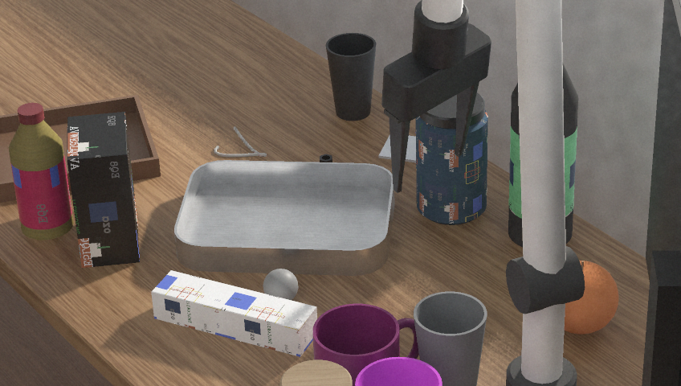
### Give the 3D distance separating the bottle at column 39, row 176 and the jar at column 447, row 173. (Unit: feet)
1.6

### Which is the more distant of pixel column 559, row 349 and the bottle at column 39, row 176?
bottle at column 39, row 176

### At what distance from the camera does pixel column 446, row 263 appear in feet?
6.8

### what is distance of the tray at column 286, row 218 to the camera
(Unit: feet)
7.1

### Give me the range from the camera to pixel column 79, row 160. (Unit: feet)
6.6

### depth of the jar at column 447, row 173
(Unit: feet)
6.8

